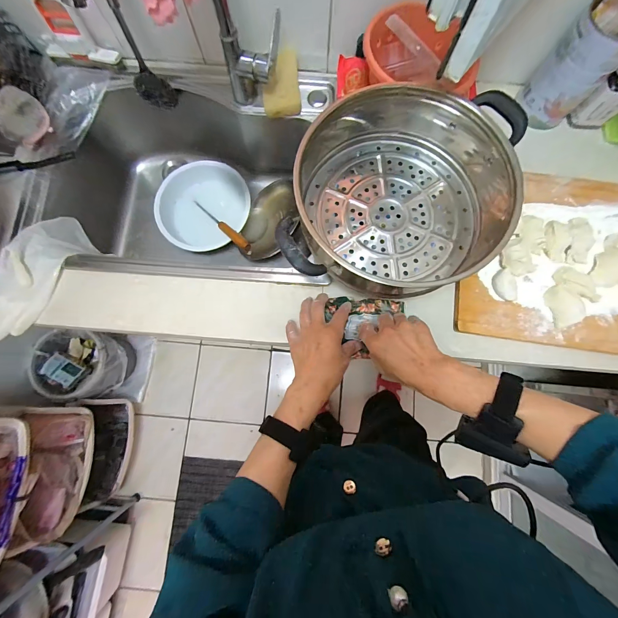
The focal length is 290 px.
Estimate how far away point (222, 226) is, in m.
0.654
